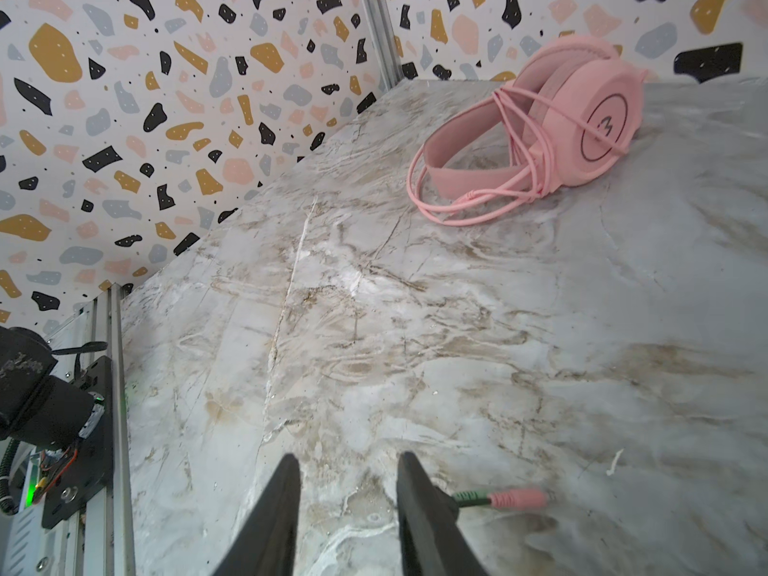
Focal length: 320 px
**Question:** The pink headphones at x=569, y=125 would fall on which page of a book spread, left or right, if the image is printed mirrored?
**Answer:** left

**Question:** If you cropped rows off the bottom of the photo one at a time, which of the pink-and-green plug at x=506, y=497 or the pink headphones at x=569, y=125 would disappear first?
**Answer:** the pink-and-green plug

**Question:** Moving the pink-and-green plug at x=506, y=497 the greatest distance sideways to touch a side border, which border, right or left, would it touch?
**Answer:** left

